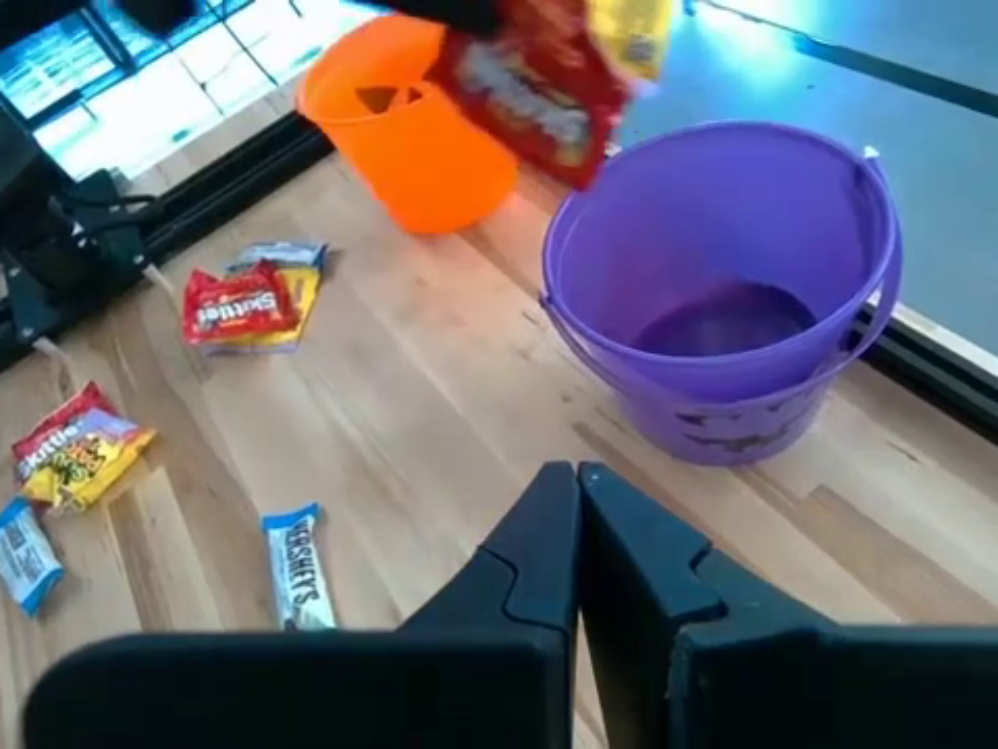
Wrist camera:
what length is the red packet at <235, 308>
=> 7.9 cm
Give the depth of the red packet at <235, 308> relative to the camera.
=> 49.6 cm
